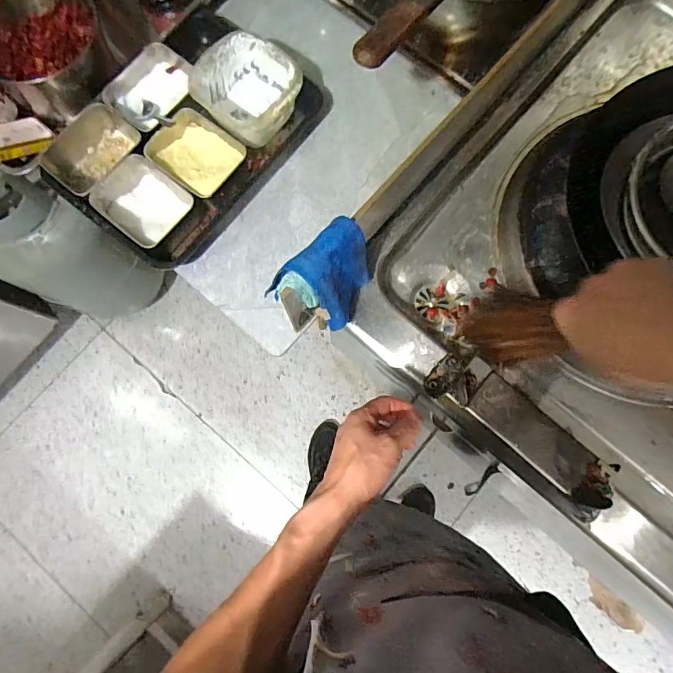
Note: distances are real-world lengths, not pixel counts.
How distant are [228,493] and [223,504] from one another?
0.035 metres

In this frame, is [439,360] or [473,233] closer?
[439,360]

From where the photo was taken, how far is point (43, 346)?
136.9cm

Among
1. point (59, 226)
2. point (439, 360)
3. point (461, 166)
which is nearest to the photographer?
point (439, 360)

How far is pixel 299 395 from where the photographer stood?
1375 mm

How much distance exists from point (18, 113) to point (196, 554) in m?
1.152

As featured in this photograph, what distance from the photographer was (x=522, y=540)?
49.85 inches

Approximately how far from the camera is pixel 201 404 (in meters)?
1.365

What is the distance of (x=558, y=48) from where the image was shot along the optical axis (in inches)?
26.23

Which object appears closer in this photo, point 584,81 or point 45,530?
point 584,81

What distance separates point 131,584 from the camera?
4.118 feet

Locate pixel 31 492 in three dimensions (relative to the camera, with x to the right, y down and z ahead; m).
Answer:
(-0.913, 0.467, 1.321)

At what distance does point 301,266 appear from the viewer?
18.41 inches

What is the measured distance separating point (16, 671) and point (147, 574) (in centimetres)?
38.8

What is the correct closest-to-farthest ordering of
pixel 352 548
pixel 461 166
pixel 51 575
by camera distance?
pixel 352 548, pixel 461 166, pixel 51 575

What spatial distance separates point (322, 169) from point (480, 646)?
2.139 feet

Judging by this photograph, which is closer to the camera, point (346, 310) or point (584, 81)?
point (346, 310)

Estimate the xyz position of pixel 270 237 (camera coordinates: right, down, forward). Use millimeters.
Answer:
(-104, -156, 699)

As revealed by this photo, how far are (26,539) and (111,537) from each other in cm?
25.1

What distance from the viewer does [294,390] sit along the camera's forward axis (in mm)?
1376

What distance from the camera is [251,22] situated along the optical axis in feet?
2.537

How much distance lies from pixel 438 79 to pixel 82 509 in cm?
142.8

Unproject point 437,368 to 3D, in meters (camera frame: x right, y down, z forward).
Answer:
(0.133, 0.042, 0.578)
